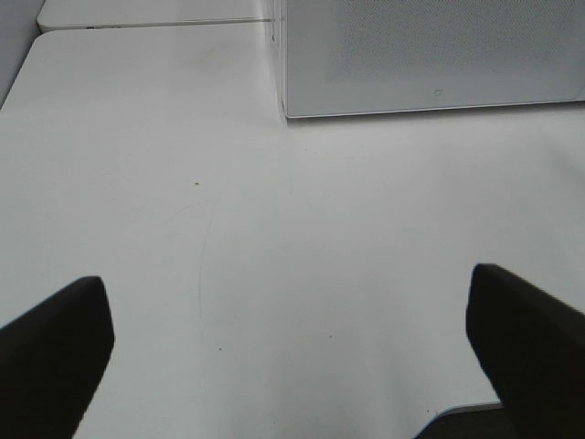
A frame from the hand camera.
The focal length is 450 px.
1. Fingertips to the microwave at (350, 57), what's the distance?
The microwave at (350, 57) is 400 mm away.
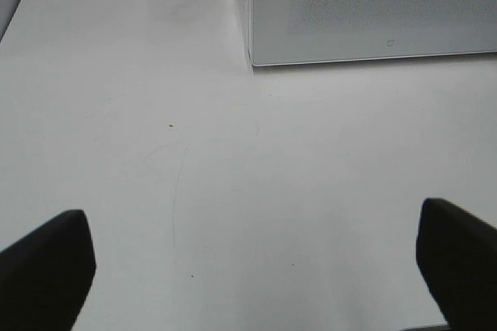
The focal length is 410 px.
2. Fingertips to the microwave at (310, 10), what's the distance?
The microwave at (310, 10) is 400 mm away.
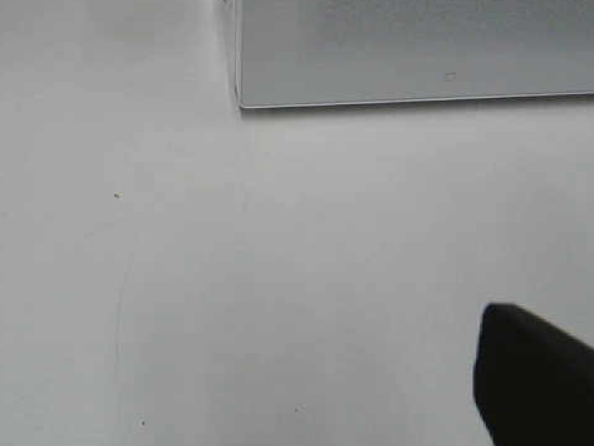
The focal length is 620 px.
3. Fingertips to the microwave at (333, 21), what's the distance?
The microwave at (333, 21) is 403 mm away.
